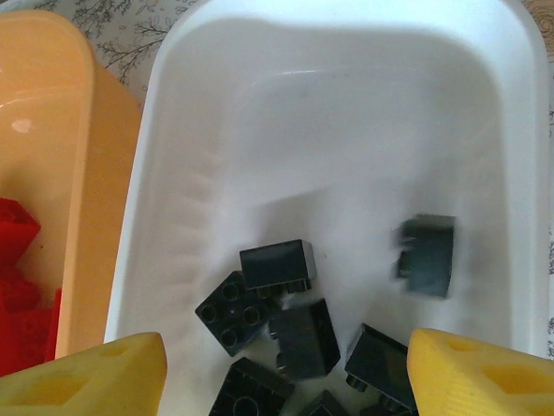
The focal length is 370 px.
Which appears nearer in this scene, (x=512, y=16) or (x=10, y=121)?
(x=512, y=16)

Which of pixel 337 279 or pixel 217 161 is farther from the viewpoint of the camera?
pixel 217 161

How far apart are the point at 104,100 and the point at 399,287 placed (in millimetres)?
180

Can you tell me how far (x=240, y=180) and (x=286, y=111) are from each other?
0.164ft

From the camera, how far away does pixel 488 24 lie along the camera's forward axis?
0.492 feet

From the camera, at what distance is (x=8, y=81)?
0.246 metres

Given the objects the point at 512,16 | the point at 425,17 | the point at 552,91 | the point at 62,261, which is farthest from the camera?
the point at 62,261

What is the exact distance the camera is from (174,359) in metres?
0.193

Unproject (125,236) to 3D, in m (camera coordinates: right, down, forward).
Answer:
(-0.066, 0.012, 0.159)

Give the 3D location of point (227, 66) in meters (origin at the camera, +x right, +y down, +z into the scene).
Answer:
(-0.027, -0.078, 0.202)

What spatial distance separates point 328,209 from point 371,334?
0.072 m

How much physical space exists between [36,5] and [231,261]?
0.867 feet

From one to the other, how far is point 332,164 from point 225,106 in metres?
0.073

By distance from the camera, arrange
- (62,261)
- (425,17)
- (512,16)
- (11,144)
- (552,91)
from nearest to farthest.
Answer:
(512,16) → (425,17) → (552,91) → (62,261) → (11,144)

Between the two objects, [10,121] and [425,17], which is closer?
[425,17]

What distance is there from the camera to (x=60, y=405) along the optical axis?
61 mm

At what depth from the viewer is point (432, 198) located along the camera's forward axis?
19.2 cm

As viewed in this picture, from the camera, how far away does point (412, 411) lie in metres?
0.156

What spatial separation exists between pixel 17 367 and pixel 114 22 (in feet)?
0.761

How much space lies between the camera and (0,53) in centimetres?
22.3

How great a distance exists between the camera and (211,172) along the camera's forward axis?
217 millimetres

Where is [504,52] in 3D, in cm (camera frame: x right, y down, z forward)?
(9.4, -6.4, 14.8)

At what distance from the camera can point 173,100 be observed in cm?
17.8
